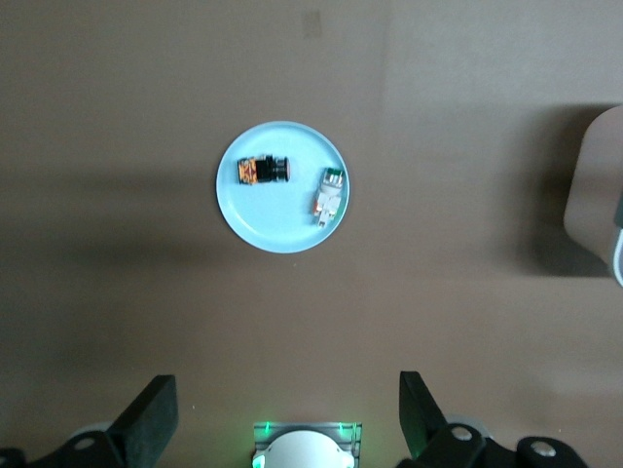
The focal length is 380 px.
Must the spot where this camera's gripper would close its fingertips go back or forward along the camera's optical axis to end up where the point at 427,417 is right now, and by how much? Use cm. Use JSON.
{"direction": "back", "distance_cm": 4.9}

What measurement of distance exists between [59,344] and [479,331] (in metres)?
0.688

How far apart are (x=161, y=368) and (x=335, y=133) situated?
0.474 m

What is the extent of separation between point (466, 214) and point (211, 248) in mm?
381

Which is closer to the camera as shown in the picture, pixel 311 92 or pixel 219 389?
pixel 311 92

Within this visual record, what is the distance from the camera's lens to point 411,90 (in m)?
0.498

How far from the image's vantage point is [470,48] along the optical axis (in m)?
0.483

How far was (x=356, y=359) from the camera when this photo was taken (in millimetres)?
629

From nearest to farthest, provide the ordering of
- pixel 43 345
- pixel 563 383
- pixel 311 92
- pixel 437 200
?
pixel 311 92
pixel 437 200
pixel 43 345
pixel 563 383

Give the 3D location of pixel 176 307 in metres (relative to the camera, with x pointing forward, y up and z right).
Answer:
(0.593, -0.109, -0.217)

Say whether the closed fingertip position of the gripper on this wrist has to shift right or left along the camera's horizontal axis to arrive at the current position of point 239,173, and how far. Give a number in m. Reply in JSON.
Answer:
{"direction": "left", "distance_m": 0.089}

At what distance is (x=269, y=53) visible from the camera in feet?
1.577

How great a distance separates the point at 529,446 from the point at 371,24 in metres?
0.495

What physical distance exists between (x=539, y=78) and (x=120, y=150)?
0.574 meters

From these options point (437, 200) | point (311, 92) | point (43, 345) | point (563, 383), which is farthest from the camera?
point (563, 383)

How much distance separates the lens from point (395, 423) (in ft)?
2.215

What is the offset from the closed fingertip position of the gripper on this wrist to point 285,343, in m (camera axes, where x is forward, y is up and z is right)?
(0.454, -0.110, -0.037)

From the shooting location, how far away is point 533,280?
58.9cm

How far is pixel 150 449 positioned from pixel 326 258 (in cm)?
45.5

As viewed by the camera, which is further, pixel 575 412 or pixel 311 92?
pixel 575 412

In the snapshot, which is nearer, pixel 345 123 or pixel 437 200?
pixel 345 123

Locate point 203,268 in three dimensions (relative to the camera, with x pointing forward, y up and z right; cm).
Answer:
(57.3, -4.6, -16.8)

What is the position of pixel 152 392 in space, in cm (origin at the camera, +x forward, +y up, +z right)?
(13.2, -5.4, -5.7)

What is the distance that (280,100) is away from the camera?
500 mm

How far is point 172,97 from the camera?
49.5 cm

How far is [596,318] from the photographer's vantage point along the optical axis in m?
0.612

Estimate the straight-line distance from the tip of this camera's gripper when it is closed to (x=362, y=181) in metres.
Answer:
0.406
